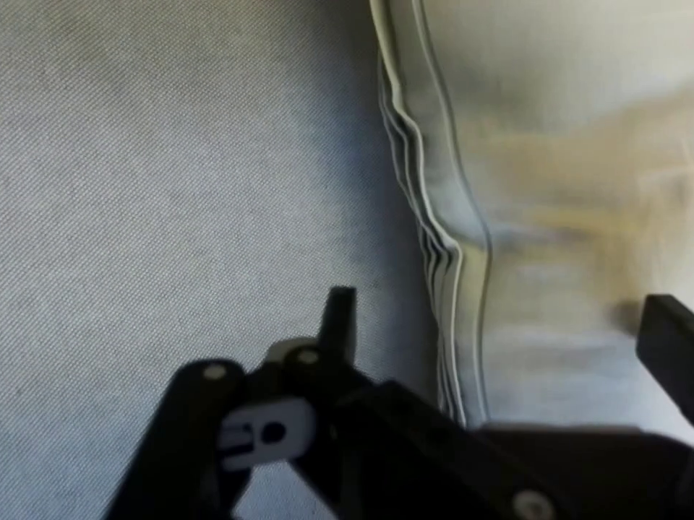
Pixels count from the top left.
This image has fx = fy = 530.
The additional distance from the camera to the white pillow located at x=573, y=181, beyond the spot at x=134, y=466, is 3.6 inches.
The additional distance from the camera to the couch located at x=139, y=216, beyond the spot at x=627, y=149, is 2.1 inches.
The additional distance from the camera to the spot at x=103, y=222, beyond the spot at x=517, y=348, is 1.3 inches.
The additional distance from the camera to the spot at x=540, y=375, beyond the spot at x=343, y=340, is 2.5 inches.
